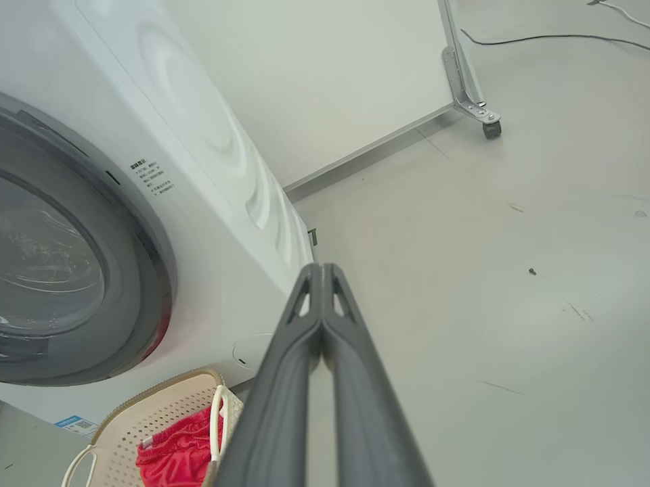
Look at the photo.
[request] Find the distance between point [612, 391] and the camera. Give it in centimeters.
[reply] 34.2 cm
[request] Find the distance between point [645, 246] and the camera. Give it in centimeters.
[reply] 40.5 cm
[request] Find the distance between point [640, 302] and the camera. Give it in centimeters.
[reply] 36.8 cm
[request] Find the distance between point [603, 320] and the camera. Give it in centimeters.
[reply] 38.0 cm
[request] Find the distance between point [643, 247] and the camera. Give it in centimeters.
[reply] 40.6 cm
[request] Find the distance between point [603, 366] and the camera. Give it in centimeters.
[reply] 35.4 cm
